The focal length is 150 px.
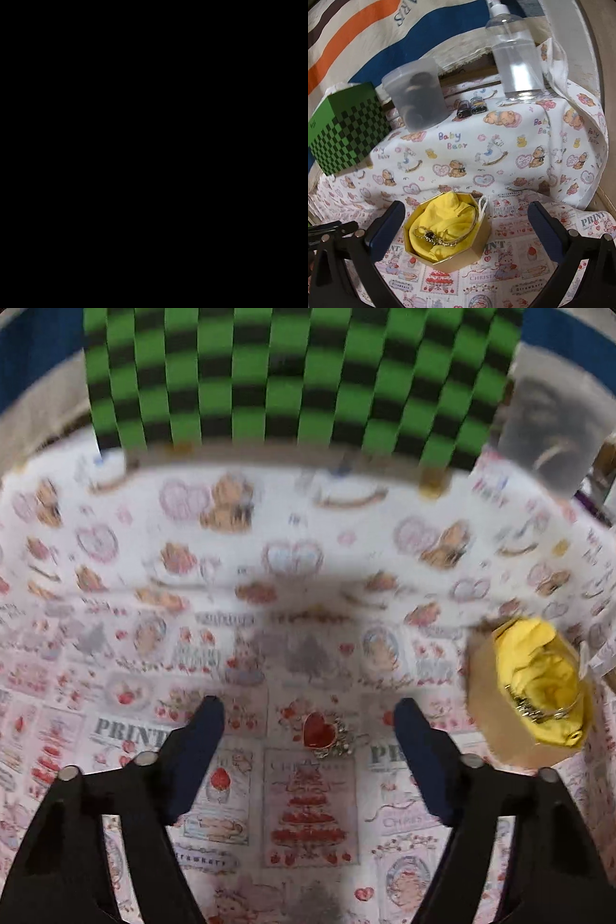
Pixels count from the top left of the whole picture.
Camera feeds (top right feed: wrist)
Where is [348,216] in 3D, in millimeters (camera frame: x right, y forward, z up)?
(-345, 309, -182)

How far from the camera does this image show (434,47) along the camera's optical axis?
19.8 cm

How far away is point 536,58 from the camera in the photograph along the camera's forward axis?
16.3 centimetres

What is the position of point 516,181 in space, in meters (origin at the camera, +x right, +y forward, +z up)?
(0.091, 0.227, -0.046)

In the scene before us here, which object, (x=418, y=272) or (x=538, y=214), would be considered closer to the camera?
(x=538, y=214)

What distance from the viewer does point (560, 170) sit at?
0.184 meters

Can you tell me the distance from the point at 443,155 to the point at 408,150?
2.24 inches

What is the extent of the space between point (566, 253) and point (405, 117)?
24.1 centimetres

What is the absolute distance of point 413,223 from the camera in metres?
0.203

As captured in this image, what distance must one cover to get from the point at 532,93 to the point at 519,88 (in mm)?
23

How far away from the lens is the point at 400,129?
280mm

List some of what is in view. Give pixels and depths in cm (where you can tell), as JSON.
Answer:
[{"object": "octagonal gold box", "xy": [444, 233], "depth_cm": 19.3}, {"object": "clear spray bottle", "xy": [518, 57]}, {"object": "frosted plastic tub", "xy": [418, 95], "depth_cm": 19.2}, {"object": "green-and-black checkered box", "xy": [347, 128], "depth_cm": 18.4}]

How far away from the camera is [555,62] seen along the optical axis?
154 mm

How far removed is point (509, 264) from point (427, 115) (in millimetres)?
235

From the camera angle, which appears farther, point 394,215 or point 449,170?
point 449,170

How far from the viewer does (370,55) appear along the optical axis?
20.6 centimetres

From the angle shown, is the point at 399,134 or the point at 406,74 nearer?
the point at 406,74

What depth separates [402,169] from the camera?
0.767ft
